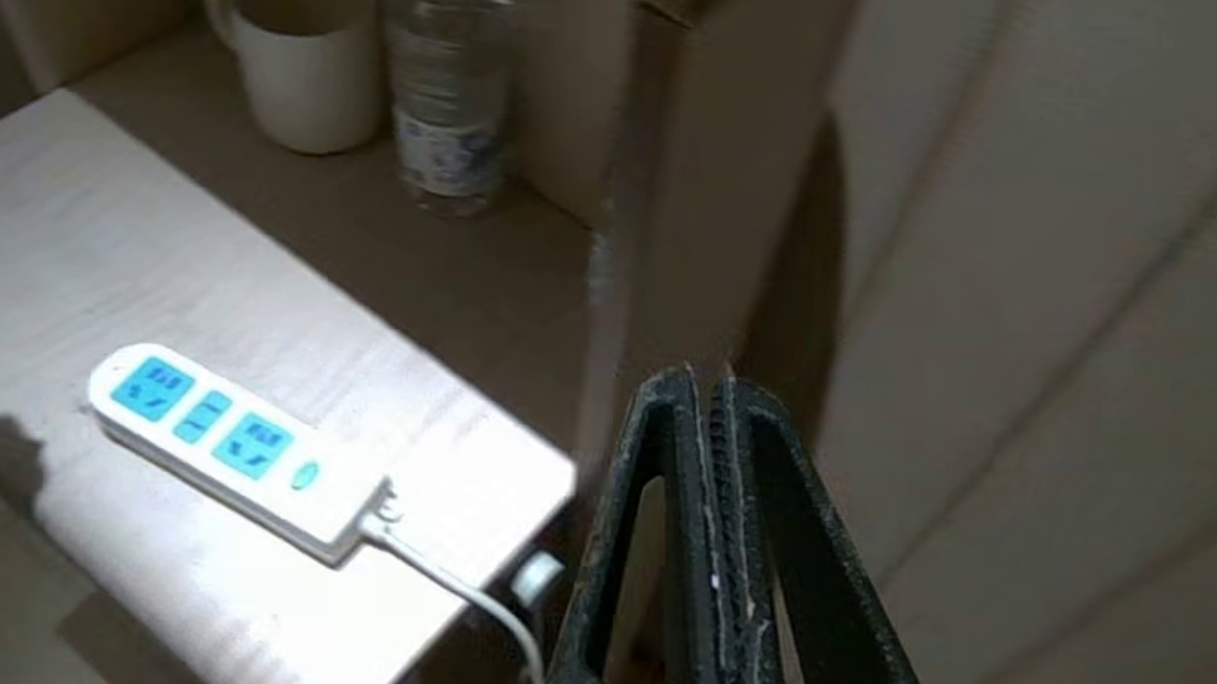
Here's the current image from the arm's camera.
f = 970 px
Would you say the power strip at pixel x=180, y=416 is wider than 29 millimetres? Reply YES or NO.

YES

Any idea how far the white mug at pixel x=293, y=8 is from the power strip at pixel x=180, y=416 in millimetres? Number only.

297

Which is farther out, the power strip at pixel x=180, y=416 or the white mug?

white mug

